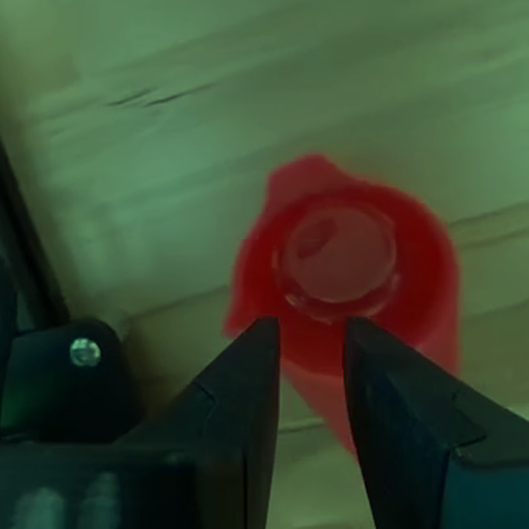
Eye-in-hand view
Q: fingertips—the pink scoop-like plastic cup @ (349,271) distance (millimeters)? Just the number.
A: 53
